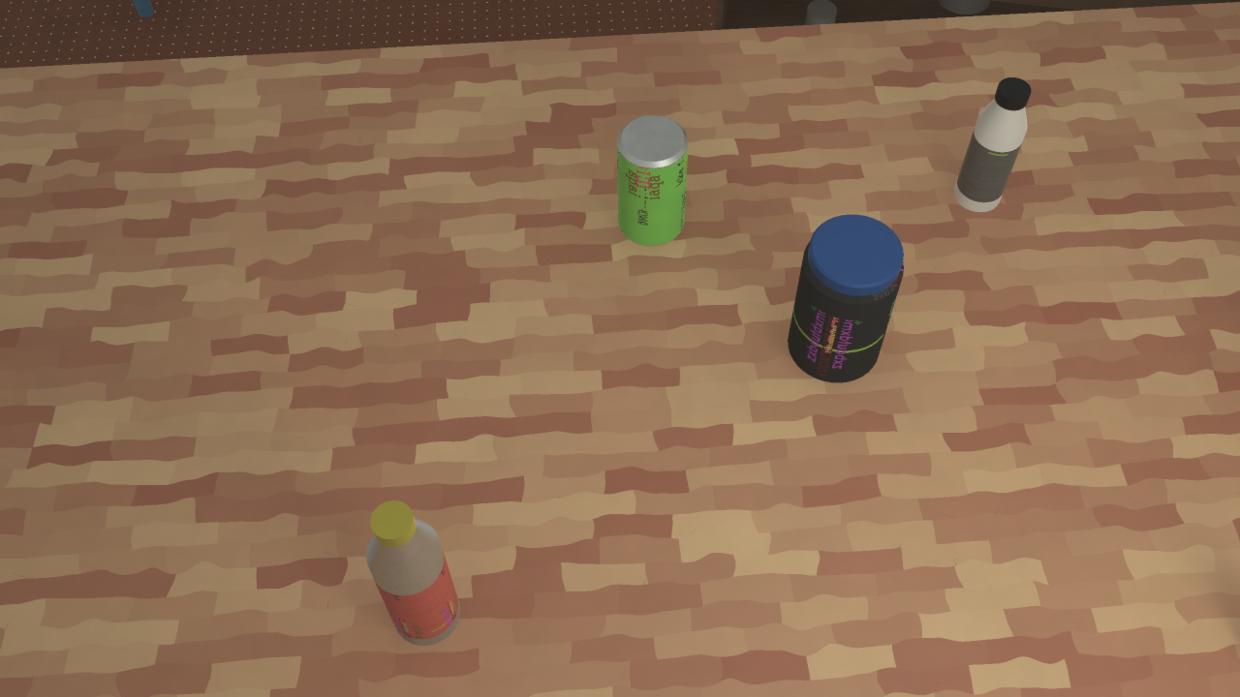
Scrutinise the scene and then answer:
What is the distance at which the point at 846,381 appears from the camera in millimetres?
1115

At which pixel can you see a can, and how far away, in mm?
[652, 179], 1126 mm

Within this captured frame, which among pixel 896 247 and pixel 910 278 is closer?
pixel 896 247

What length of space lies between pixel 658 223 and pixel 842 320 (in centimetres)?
23.0

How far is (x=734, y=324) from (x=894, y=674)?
1.167ft

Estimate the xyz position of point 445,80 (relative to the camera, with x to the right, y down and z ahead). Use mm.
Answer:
(-192, -294, 1344)

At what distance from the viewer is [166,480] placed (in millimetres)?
1073

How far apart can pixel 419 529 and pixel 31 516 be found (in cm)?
40.2

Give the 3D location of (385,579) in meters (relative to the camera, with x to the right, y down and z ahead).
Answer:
(-0.170, 0.167, 0.885)

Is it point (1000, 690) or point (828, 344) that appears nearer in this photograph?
point (1000, 690)

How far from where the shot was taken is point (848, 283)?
1.000 metres

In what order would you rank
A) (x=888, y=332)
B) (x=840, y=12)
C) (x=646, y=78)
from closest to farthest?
1. (x=888, y=332)
2. (x=646, y=78)
3. (x=840, y=12)

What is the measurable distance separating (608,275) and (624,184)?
0.309 feet

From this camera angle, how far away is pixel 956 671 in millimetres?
972

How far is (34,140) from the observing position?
1.299 metres

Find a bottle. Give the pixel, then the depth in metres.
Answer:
(412, 575), 0.882 metres

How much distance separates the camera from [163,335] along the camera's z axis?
115.8 centimetres

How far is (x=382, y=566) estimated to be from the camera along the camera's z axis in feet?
2.884

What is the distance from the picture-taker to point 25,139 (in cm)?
130.0
